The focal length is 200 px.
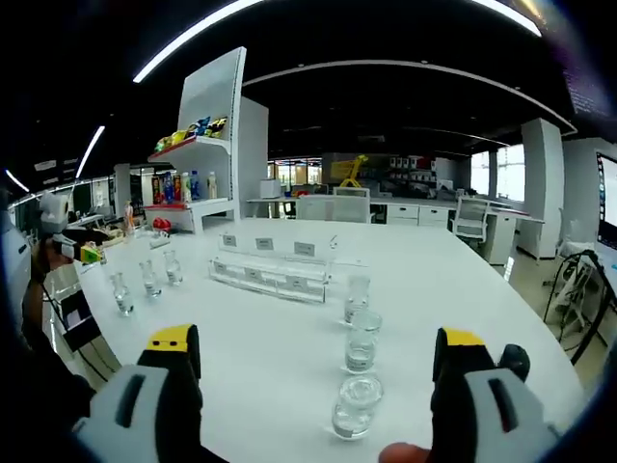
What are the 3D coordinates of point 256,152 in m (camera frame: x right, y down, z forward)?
(-1.084, -1.441, 3.390)

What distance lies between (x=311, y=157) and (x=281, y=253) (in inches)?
211.42

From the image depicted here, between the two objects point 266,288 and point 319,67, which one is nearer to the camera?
point 266,288

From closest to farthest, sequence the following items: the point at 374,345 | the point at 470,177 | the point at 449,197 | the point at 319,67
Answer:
the point at 374,345, the point at 319,67, the point at 449,197, the point at 470,177

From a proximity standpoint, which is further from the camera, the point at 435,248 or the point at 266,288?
the point at 435,248

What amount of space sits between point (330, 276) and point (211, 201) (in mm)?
955

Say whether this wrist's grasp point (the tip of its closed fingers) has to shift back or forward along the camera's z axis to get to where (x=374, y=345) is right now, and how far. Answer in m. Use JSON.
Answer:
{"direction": "forward", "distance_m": 0.092}

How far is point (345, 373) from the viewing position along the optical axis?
0.237 metres

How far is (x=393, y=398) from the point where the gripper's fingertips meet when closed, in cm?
19.0

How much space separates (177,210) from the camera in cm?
97.2

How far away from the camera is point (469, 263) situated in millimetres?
561

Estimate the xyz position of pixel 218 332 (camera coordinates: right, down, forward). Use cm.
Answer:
(-18.0, 18.3, 30.9)

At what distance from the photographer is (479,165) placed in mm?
3820

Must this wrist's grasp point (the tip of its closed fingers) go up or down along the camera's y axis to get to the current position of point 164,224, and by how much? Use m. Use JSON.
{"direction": "up", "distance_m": 0.099}

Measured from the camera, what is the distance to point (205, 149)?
1.100 meters

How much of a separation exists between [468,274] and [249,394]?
635 millimetres

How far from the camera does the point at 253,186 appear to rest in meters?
3.375

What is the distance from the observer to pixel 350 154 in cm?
514.1

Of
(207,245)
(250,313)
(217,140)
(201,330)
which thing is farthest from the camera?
(217,140)

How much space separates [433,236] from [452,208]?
5.907 feet

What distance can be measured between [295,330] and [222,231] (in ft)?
2.827

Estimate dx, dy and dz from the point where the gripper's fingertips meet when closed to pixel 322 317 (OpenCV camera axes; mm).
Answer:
(0, 110, 242)

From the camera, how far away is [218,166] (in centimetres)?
120.2

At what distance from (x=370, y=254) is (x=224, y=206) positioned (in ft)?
3.109

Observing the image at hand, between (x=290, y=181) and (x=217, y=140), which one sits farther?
(x=290, y=181)

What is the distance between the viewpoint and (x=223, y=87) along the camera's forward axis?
1077 mm

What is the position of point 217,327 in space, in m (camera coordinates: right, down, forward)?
(-0.188, 0.180, 0.322)
